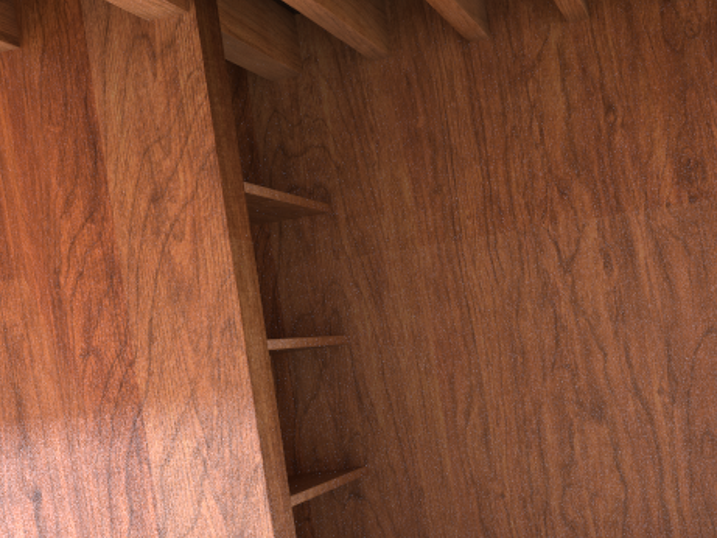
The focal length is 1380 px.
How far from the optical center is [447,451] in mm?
3876

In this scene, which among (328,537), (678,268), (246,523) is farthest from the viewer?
(328,537)

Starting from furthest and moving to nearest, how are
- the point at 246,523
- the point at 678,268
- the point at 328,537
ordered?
the point at 328,537
the point at 678,268
the point at 246,523

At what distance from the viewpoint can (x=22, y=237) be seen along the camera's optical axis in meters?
3.31

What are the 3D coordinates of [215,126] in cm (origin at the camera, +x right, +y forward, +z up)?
(-32, 320, 32)

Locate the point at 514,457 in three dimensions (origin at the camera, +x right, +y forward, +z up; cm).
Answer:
(44, 382, -53)

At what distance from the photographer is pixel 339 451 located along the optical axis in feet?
13.0

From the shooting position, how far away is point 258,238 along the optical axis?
159 inches

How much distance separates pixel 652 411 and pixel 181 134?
4.86 ft

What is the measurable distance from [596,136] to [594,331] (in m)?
0.54

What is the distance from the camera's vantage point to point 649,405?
147 inches

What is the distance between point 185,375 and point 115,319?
0.21 m

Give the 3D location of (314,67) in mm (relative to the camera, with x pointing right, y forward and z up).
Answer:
(-121, 4013, 570)

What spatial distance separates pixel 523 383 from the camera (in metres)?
3.82

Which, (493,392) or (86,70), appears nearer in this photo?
(86,70)

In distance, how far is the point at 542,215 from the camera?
12.5 ft

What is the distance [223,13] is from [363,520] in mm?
1466

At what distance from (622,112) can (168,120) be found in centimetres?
128

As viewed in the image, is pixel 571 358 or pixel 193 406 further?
pixel 571 358

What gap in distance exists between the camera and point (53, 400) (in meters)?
3.28

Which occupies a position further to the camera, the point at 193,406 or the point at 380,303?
the point at 380,303

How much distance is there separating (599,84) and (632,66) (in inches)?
3.9

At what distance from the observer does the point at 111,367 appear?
3242mm
